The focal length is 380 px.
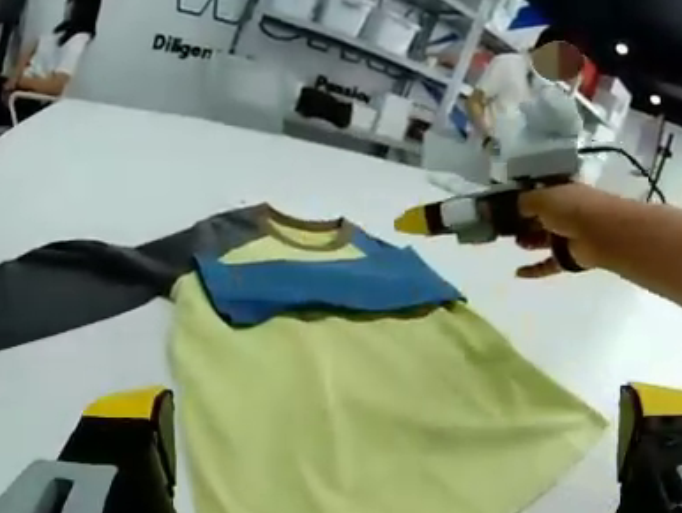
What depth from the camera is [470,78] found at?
2.663 metres

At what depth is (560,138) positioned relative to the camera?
0.828 ft

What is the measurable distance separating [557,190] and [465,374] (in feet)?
0.599

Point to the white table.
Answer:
(41, 174)

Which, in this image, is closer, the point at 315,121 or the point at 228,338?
the point at 228,338

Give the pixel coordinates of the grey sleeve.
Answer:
[22,298]

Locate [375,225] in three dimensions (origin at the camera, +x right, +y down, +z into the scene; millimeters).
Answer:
(58, -52, 630)

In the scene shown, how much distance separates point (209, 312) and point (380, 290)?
0.630 feet

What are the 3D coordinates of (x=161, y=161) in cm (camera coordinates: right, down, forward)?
(-31.8, -15.5, 58.7)

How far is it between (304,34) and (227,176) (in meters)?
2.287

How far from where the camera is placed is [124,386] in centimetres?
20.6

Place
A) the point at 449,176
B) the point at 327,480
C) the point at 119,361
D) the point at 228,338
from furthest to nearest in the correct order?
the point at 449,176
the point at 228,338
the point at 119,361
the point at 327,480

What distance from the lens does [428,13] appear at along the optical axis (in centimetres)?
255.2

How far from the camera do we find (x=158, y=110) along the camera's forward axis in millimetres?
2225

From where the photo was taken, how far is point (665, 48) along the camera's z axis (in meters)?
2.593

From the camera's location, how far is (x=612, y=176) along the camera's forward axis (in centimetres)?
378.4

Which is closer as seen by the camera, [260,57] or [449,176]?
[449,176]

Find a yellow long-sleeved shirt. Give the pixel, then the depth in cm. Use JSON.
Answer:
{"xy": [359, 421], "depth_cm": 24.2}

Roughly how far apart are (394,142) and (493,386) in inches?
93.12

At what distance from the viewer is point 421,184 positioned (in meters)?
1.091
